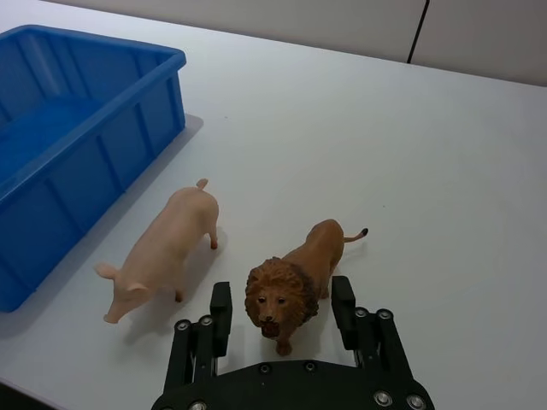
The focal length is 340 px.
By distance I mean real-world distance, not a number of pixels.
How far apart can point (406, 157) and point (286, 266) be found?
209 millimetres

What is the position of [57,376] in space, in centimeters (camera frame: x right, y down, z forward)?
(-11.4, 9.1, 17.8)

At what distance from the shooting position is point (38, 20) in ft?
1.738

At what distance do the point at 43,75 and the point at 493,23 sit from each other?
51.8 cm

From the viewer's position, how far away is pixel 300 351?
19.3cm

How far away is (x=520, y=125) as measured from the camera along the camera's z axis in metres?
0.361

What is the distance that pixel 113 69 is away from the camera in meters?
0.326

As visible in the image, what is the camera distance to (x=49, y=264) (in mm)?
216

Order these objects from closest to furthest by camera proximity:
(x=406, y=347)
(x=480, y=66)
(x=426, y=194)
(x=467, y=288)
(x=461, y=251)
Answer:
(x=406, y=347), (x=467, y=288), (x=461, y=251), (x=426, y=194), (x=480, y=66)

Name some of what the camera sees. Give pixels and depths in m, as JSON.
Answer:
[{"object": "pig", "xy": [167, 248], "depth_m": 0.184}, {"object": "blue box", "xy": [60, 166], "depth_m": 0.198}, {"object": "white table", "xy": [393, 145], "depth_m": 0.331}, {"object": "lion", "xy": [315, 251], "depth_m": 0.186}]

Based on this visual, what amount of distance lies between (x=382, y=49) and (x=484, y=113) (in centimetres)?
16.9

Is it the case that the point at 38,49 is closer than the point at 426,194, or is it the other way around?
the point at 426,194

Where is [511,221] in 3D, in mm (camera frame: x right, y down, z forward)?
(191, 13, 266)

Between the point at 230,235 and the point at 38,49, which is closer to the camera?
the point at 230,235

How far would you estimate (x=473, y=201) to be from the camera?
28.1cm

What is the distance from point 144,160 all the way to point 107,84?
4.54 inches

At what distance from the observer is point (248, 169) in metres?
0.302

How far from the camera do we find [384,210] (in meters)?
0.271
